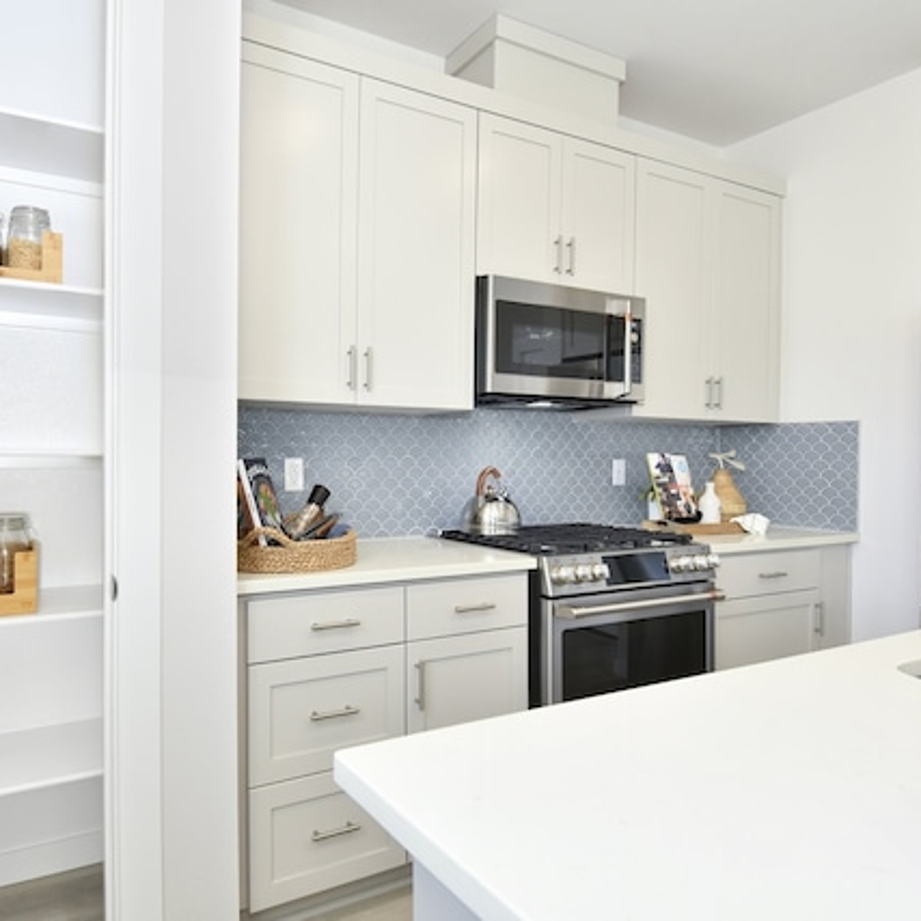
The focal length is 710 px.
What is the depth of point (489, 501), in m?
2.721
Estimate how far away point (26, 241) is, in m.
1.771
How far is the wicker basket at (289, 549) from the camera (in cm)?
192.8
